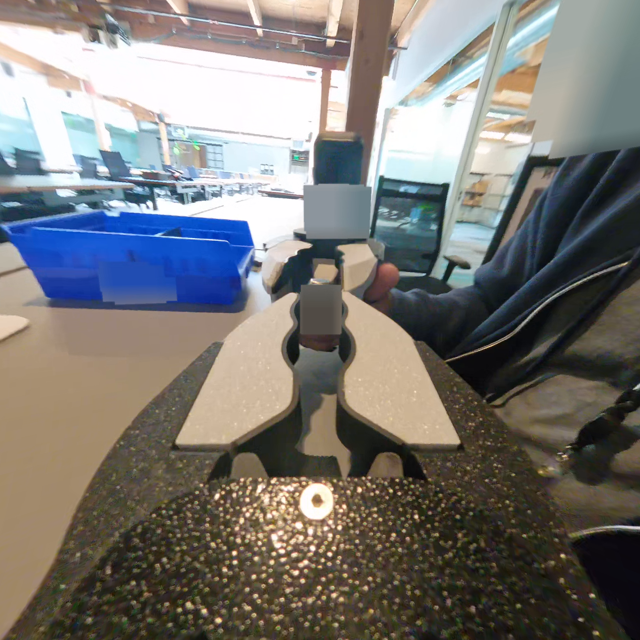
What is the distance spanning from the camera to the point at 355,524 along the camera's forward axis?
0.151ft

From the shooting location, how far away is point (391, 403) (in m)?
0.07

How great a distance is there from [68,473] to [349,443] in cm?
21.6

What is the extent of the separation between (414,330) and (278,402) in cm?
30.6

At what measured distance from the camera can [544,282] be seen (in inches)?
10.30

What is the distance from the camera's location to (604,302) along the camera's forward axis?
0.708ft

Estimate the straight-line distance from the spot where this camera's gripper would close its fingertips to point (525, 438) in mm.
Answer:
236

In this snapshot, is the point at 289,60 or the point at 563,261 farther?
the point at 289,60

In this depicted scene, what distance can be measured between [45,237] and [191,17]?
5905 millimetres

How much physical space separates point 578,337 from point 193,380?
29.8cm

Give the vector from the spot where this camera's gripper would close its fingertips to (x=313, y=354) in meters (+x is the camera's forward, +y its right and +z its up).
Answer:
(0.185, -0.007, -0.054)

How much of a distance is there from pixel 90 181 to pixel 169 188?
4.721ft

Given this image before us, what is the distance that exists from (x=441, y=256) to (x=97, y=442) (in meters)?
3.41

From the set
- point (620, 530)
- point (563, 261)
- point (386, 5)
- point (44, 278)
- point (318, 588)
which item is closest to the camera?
point (318, 588)

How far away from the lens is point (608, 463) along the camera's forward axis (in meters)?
0.19

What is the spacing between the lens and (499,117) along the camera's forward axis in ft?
12.53

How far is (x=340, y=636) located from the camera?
0.117 ft

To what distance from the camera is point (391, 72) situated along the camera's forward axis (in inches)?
192.96

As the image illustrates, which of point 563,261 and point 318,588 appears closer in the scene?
point 318,588

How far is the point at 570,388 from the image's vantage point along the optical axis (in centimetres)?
22.6

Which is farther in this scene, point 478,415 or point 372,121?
point 372,121

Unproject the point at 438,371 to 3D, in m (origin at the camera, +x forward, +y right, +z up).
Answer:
(0.082, 0.036, -0.016)

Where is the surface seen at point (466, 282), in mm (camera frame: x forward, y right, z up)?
(2872, 1567, 405)

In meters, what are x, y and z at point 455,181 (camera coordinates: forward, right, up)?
(2.805, 1.412, 1.450)

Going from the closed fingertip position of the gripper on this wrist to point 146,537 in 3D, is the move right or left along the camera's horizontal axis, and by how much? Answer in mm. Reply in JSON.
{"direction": "left", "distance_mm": 28}

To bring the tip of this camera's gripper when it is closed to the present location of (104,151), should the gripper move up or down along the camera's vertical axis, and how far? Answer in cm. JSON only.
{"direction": "up", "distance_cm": 233.4}

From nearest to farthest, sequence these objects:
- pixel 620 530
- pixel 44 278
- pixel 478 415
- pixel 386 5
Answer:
pixel 478 415
pixel 620 530
pixel 44 278
pixel 386 5
